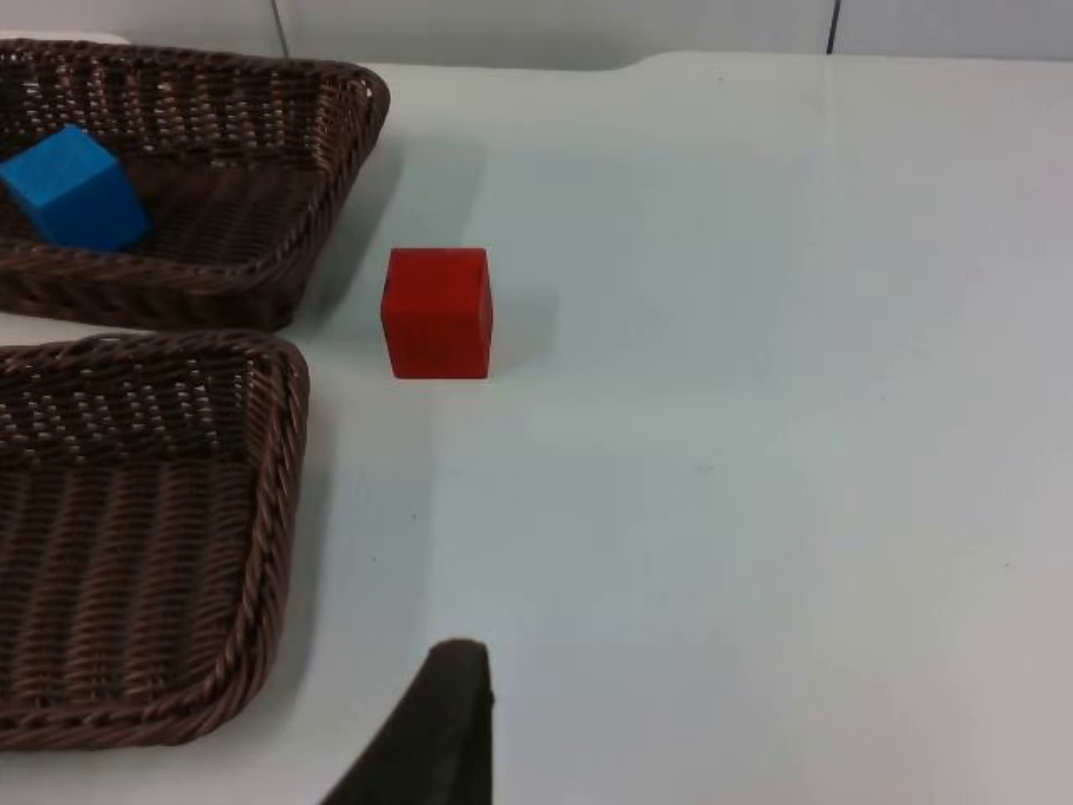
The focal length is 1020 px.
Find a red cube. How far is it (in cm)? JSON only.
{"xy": [438, 312], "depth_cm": 49.5}
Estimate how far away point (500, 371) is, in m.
0.532
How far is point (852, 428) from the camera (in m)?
0.495
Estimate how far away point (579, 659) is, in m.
0.424
